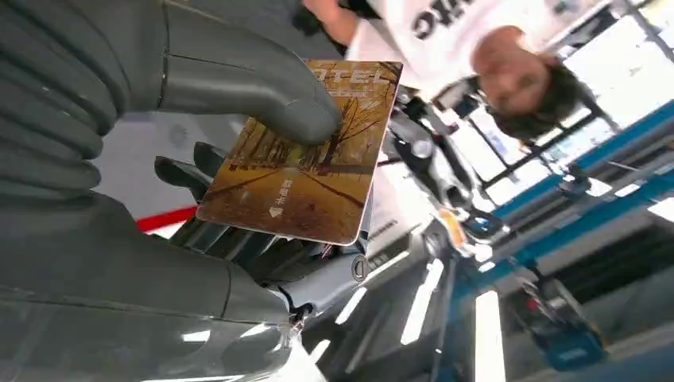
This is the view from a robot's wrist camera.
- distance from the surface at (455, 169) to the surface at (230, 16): 134.9 cm.
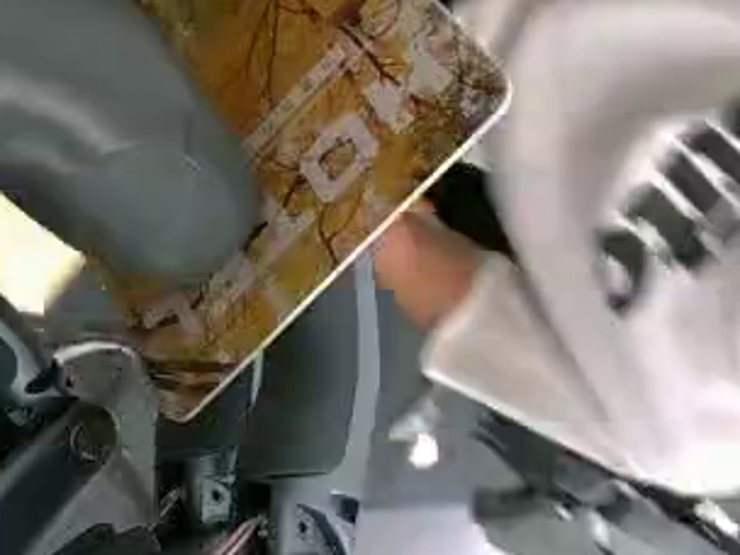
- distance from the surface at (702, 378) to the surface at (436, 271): 25.7 cm.
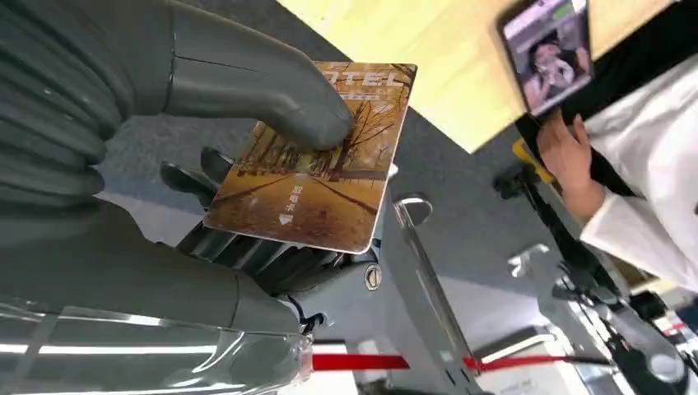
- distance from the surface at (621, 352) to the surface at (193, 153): 179.5 cm.
